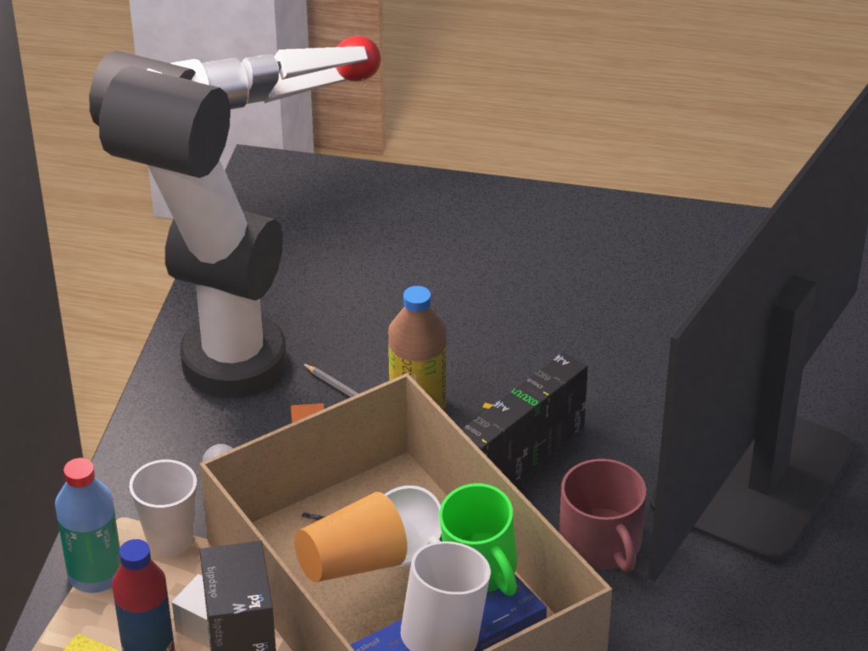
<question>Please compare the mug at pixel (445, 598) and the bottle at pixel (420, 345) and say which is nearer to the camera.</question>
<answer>mug</answer>
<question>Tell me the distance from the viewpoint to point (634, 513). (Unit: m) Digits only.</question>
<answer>2.26</answer>
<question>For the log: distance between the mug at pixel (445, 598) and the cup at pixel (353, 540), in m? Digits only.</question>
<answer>0.15</answer>
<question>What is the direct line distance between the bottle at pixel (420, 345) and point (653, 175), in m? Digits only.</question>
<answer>1.79</answer>
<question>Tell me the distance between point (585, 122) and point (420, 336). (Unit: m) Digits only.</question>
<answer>1.91</answer>
